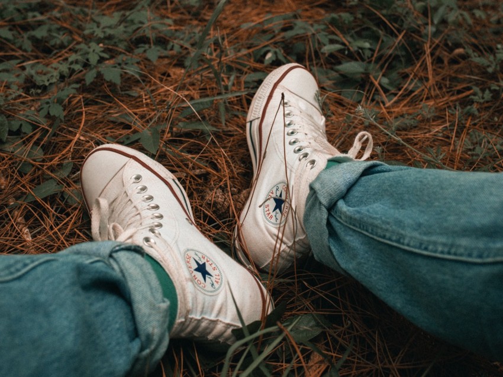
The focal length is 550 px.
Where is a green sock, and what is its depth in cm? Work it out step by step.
Location: (165, 289)
Edges: (147, 254), (172, 328)
Size in pixels = √((172 − 147)² + (328 − 254)²) = 78 px
True size ≈ 7.9 cm
Distance = focal length × true size ÷ size in pixels = 550 × 7.9 ÷ 78 = 55.7 cm
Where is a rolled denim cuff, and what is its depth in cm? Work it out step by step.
Location: (328, 199)
Edges: (314, 257), (344, 156)
Size in pixels = √((344 − 314)² + (257 − 156)²) = 105 px
True size ≈ 11.4 cm
Distance = focal length × true size ÷ size in pixels = 550 × 11.4 ÷ 105 = 59.7 cm
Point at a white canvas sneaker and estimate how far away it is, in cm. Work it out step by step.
Location: (284, 166)
Edges: (266, 269), (300, 65)
Size in pixels = √((300 − 266)² + (269 − 65)²) = 207 px
True size ≈ 27.6 cm
Distance = focal length × true size ÷ size in pixels = 550 × 27.6 ÷ 207 = 73.3 cm
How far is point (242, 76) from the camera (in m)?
0.92
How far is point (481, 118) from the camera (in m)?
0.88
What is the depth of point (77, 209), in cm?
77.1
